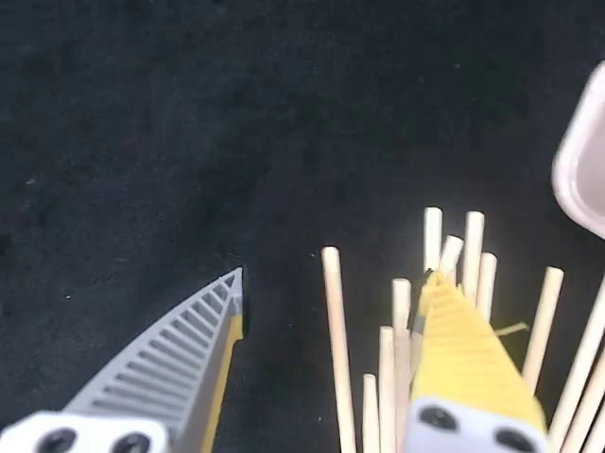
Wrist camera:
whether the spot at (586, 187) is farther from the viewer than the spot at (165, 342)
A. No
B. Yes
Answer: B. Yes
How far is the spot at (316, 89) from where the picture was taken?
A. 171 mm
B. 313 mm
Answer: A. 171 mm
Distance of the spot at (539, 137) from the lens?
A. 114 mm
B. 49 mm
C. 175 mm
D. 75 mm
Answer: C. 175 mm
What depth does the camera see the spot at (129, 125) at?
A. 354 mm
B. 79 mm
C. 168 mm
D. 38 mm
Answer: C. 168 mm
